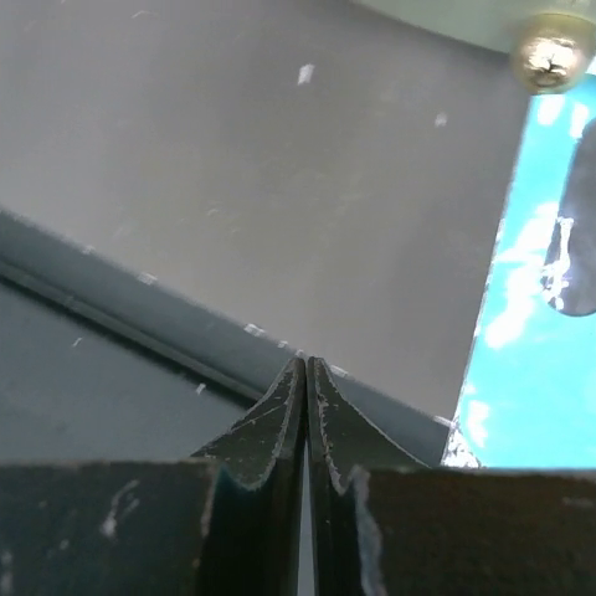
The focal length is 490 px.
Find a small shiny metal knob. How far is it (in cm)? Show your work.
Pixel: (555, 50)
Edge pixels: (519, 36), (586, 69)
Apparent size = √((586 - 519)² + (69 - 36)²) = 75 px
Physical size ≈ 2.1 cm
Distance from the camera = focal length · physical size / apparent size = 490 · 2.1 / 75 = 13.7 cm
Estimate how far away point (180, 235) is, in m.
0.238
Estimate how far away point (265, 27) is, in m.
0.210
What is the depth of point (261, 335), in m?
0.241
